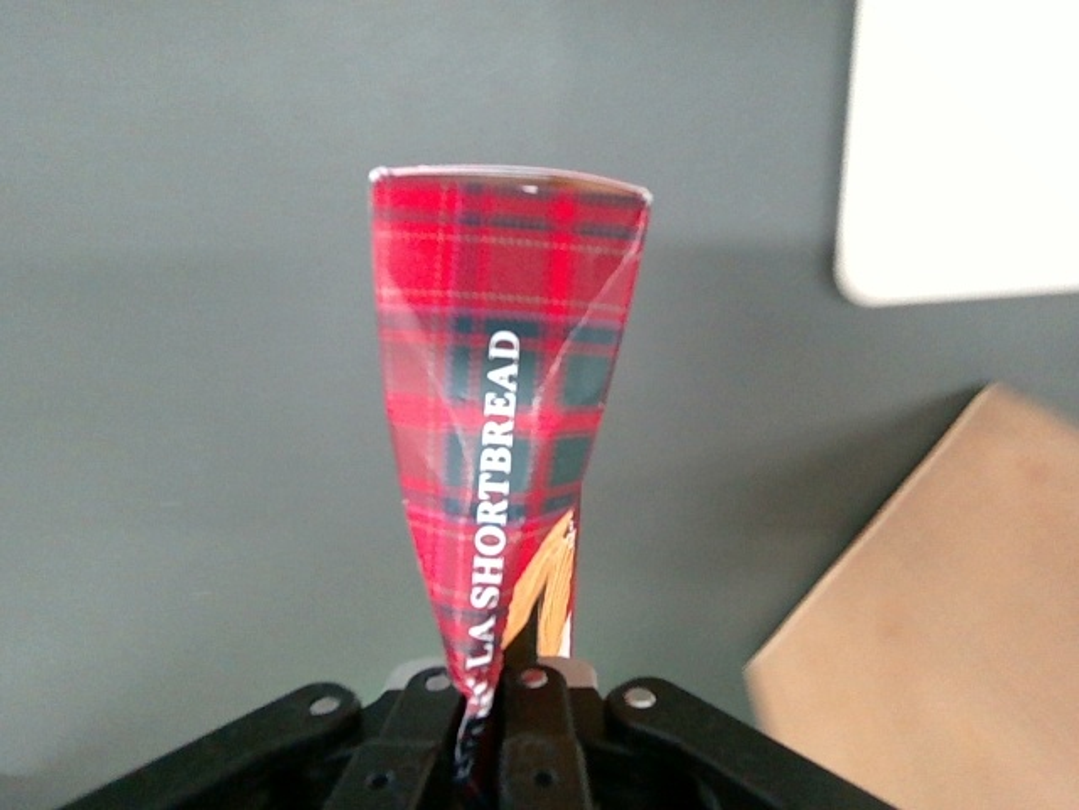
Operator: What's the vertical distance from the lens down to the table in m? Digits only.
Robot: 0.513
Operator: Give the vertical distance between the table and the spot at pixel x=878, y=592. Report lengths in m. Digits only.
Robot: 0.074
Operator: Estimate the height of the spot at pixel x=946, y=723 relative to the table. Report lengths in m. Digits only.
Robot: 0.193
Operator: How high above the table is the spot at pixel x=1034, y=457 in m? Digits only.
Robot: 0.094
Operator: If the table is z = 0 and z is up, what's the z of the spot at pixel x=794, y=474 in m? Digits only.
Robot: 0.000
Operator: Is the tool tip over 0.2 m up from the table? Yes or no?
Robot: yes
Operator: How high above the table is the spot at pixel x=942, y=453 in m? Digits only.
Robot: 0.021
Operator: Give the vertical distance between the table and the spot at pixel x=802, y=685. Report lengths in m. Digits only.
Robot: 0.081
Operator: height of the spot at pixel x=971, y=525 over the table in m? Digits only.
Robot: 0.096
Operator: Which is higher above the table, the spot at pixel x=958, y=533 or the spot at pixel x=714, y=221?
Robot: spot at pixel x=958, y=533
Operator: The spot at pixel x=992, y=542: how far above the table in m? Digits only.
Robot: 0.120
